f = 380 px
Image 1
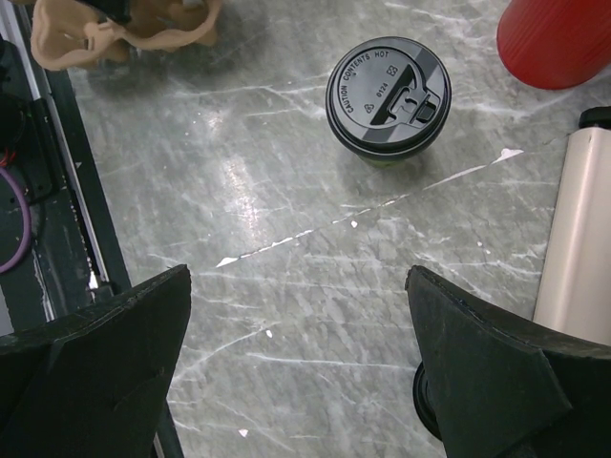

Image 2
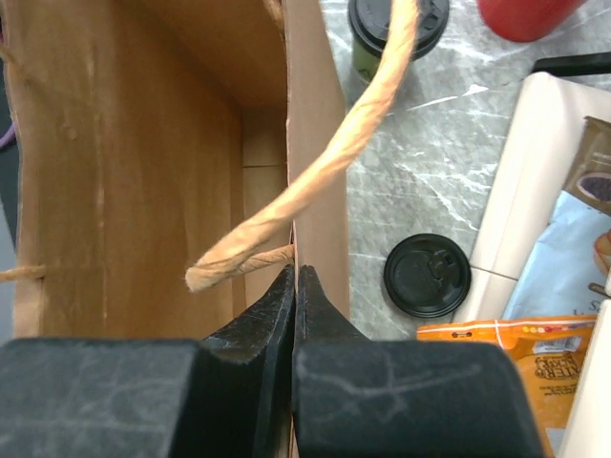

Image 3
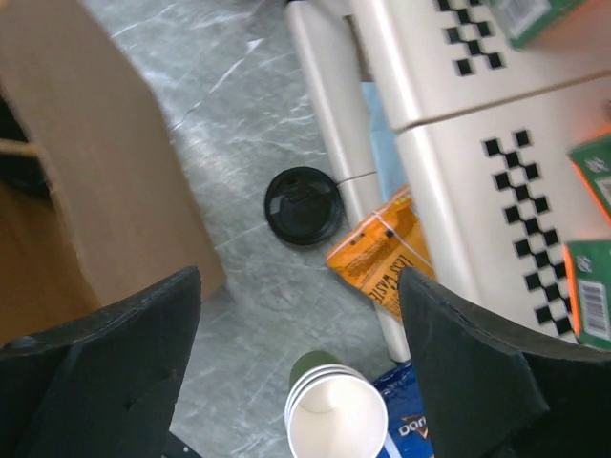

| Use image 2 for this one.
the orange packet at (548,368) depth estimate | 36.7 centimetres |
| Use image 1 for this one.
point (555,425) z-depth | 6.2 centimetres |
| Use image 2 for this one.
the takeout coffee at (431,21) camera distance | 31.9 centimetres |
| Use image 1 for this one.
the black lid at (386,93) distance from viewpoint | 26.6 centimetres |
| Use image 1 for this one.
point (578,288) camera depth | 31.8 centimetres |
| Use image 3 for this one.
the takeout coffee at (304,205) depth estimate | 44.7 centimetres |
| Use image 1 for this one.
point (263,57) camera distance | 40.4 centimetres |
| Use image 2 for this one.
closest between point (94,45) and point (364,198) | point (94,45) |
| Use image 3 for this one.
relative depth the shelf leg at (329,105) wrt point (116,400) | 37.0 centimetres |
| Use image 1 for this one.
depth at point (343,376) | 37.4 centimetres |
